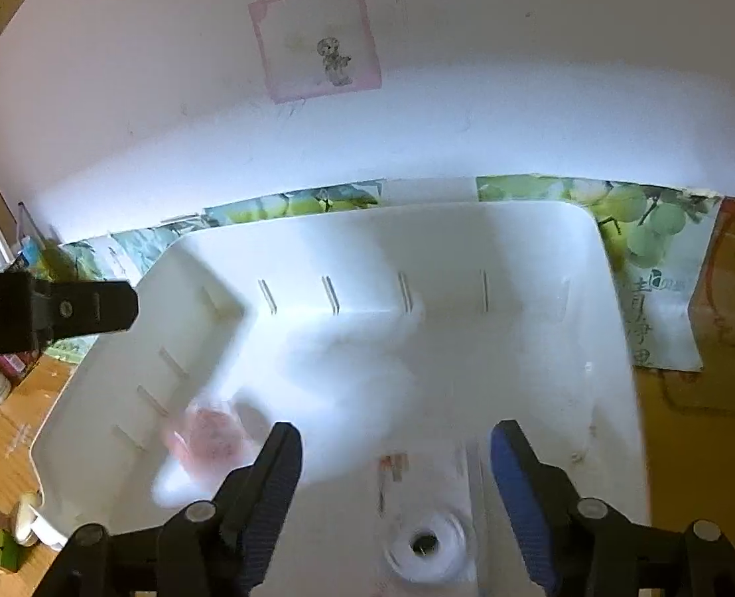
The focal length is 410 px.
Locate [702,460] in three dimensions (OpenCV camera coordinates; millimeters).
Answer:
(187, 88, 159)

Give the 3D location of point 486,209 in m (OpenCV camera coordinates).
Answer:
(0.071, -0.054, 0.235)

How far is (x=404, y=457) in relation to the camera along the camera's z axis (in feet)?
0.651

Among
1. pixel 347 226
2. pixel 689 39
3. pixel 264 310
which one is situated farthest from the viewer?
pixel 264 310

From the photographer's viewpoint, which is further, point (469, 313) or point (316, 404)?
point (469, 313)

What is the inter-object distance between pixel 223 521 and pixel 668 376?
254mm

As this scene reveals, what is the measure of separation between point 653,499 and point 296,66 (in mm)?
315

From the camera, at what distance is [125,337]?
261 millimetres

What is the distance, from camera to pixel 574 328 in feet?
0.787

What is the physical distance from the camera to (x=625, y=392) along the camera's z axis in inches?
4.90

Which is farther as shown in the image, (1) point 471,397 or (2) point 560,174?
(1) point 471,397

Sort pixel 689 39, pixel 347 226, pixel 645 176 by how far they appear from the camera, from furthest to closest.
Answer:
pixel 347 226
pixel 645 176
pixel 689 39

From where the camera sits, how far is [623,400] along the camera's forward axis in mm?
124

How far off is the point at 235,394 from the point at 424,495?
0.552ft

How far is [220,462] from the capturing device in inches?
9.08

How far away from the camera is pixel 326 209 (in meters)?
0.283

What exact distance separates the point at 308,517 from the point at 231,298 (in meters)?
0.208

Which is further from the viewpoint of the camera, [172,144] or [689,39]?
[172,144]

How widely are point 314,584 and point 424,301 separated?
0.201 m

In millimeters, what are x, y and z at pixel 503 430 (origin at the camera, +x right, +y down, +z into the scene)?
(36, 35, 101)

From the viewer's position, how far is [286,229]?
28.5cm

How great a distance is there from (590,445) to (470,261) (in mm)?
137

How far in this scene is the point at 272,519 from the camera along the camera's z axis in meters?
0.085
